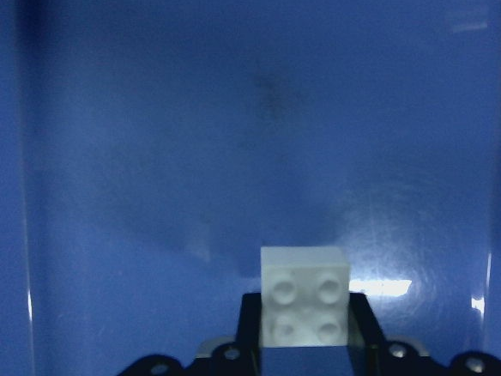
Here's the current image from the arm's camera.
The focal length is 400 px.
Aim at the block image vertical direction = up
